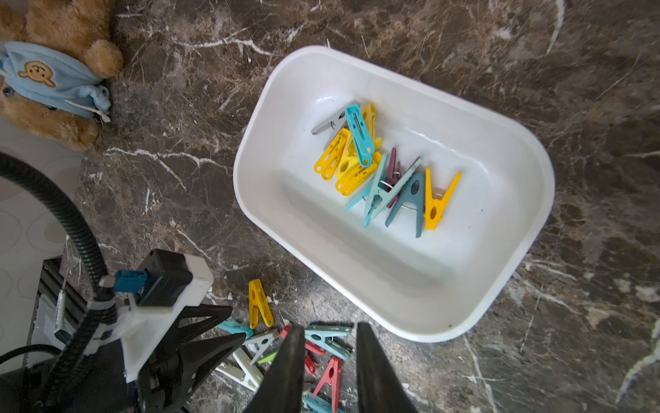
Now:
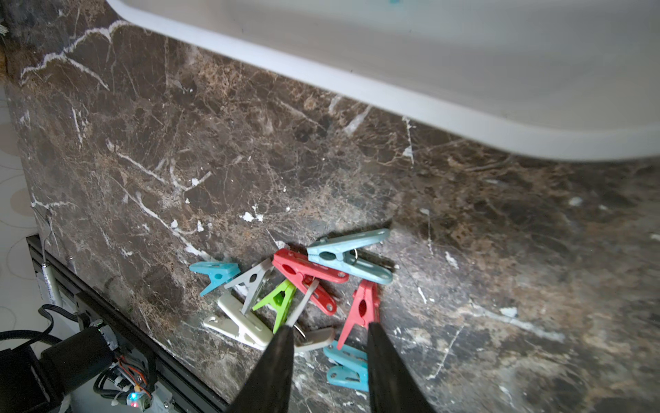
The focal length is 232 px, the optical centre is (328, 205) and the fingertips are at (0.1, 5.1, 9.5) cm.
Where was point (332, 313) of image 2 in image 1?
[312, 373]
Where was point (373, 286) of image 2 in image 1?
[339, 360]
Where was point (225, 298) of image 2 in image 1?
[238, 352]
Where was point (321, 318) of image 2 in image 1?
[304, 375]
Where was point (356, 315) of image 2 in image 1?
[327, 376]
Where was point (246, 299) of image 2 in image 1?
[256, 356]
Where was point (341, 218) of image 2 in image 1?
[327, 315]
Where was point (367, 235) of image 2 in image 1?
[339, 330]
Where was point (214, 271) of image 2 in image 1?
[235, 330]
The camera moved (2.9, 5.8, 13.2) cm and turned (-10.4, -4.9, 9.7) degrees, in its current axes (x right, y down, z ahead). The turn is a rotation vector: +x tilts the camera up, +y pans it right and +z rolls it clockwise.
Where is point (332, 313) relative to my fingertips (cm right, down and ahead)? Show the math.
In image 1: (312, 373)
Lens distortion: small, but non-square pixels can throw off triangulation
Depth ≈ 15.9 cm
Right of the camera ≈ 0.2 cm
Down from the camera ≈ 6.9 cm
Offset = (right, down, depth) − fingertips = (0.2, 6.9, 15.9) − (0.1, 5.1, 9.5) = (0.1, 1.8, 6.4) cm
Would closing now pinch that exact spot? no
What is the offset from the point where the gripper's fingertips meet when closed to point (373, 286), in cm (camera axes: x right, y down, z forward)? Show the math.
In image 1: (339, 360)
Lens distortion: small, but non-square pixels can throw off triangulation
Depth ≈ 14.2 cm
Right of the camera ≈ 2.7 cm
Down from the camera ≈ 4.7 cm
Offset = (right, down, depth) − fingertips = (2.7, 4.7, 14.2) − (0.1, 5.1, 9.5) = (2.6, -0.4, 4.7) cm
Would closing now pinch that exact spot? no
